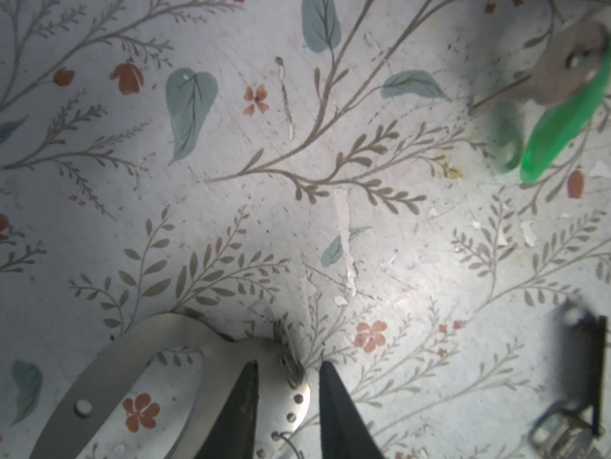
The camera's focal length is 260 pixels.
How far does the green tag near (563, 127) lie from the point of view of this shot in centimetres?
8.4 centimeters
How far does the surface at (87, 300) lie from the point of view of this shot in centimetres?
10.1 centimeters
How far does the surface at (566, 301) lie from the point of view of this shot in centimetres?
11.9 centimeters
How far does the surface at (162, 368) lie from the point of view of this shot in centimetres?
10.6 centimeters
